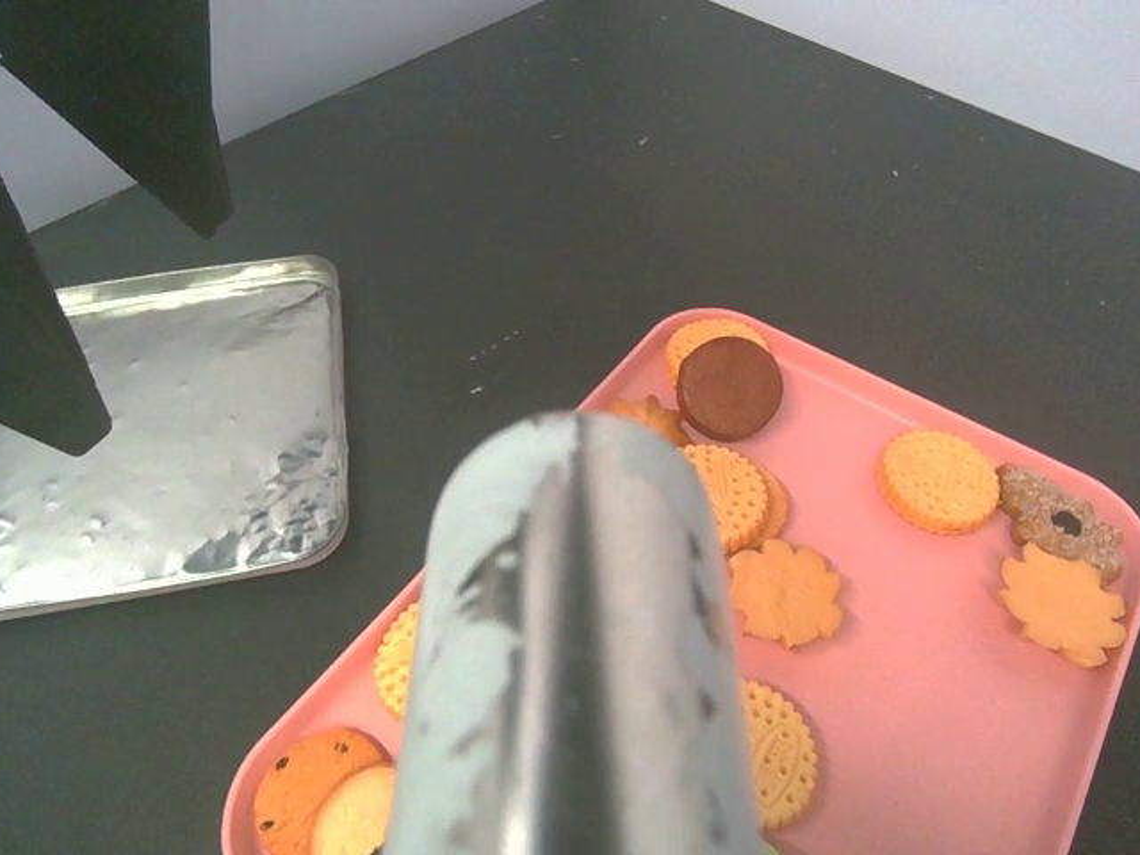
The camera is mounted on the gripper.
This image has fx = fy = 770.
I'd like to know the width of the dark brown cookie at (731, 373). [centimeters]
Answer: 4.4
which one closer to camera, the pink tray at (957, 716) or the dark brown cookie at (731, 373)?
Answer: pink tray
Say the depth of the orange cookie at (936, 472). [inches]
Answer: 12.3
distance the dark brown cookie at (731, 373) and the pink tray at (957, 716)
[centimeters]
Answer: 15.2
